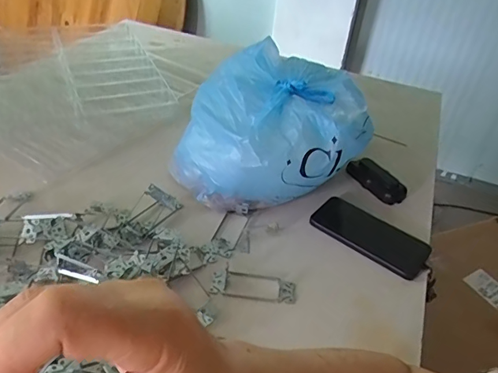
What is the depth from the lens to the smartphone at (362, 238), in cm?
63.8
